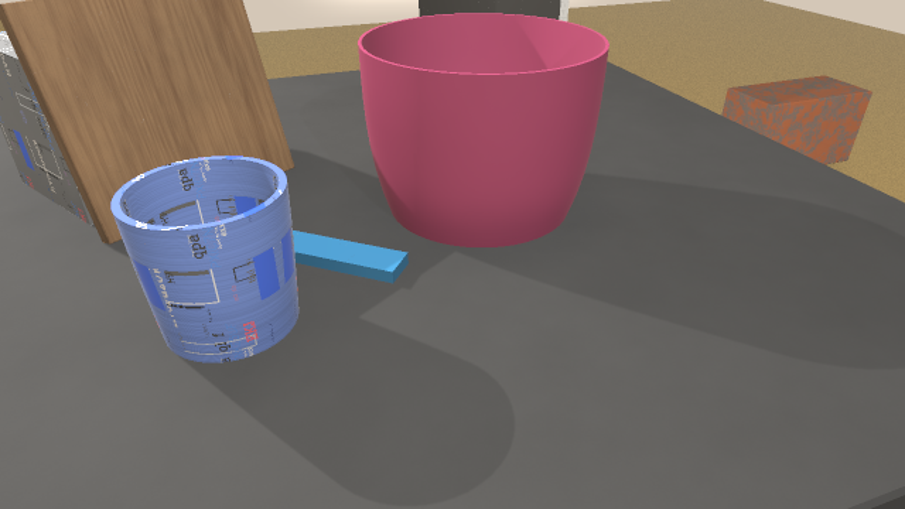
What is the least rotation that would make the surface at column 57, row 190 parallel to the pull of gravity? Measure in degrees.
About 0 degrees.
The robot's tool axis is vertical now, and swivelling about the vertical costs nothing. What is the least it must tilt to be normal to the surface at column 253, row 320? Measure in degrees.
About 86 degrees.
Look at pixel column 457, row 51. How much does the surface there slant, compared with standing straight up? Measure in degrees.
About 1 degree.
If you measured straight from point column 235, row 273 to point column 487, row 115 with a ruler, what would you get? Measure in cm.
About 14.3cm.
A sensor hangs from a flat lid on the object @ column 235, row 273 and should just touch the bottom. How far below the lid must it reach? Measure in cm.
About 6.9cm.
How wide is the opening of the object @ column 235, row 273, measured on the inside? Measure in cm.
About 6.6cm.
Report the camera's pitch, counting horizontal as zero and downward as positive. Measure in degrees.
About 32 degrees.
